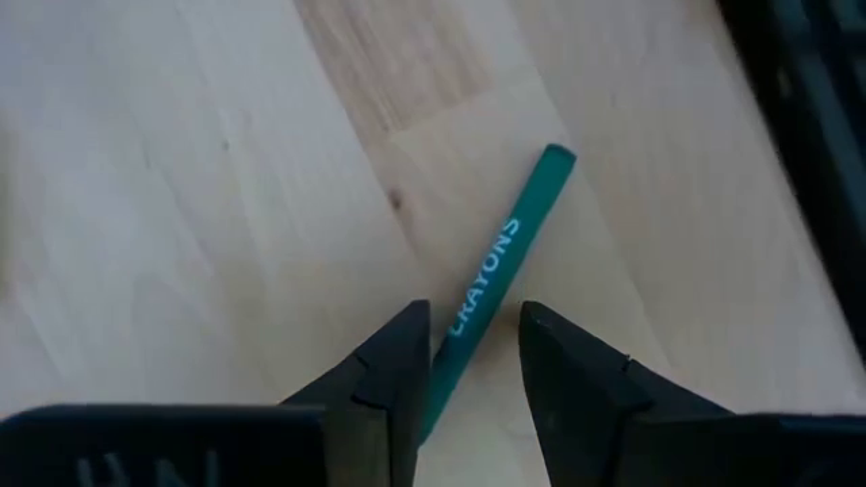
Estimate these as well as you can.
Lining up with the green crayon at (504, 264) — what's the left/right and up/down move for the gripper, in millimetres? right 6; up 15
